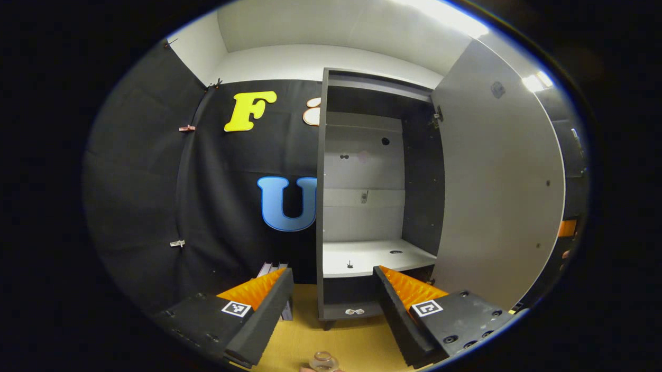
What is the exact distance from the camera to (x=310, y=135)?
89.7 cm

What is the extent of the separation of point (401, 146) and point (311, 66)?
0.96 meters

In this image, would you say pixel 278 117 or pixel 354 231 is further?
pixel 278 117

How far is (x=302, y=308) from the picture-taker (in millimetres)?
563

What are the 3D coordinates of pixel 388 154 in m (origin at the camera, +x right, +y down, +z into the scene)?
(0.261, -0.167, 0.729)

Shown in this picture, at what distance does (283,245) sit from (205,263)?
55.6 centimetres

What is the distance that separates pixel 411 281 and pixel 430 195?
500 mm

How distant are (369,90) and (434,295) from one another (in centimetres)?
56.4

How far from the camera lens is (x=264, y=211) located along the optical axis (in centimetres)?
81.4

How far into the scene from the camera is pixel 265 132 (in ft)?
2.80

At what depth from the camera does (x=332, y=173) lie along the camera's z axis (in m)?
0.70

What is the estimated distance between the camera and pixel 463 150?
0.34 metres

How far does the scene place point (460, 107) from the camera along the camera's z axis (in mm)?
320

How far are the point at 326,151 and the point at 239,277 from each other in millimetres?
956

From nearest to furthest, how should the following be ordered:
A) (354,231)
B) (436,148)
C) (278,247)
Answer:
(436,148) → (354,231) → (278,247)

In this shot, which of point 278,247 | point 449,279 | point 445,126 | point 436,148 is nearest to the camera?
point 449,279

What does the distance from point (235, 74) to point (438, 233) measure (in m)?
1.58

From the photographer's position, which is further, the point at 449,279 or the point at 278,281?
the point at 449,279

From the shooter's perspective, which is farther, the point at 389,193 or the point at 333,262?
the point at 389,193

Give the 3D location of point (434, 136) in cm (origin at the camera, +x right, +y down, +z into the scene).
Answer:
(35.3, -19.6, 47.8)

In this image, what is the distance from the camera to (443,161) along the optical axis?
0.44 m

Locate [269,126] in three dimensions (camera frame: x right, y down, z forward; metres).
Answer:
(-0.345, -0.384, 0.861)

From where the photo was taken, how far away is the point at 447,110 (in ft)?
1.25
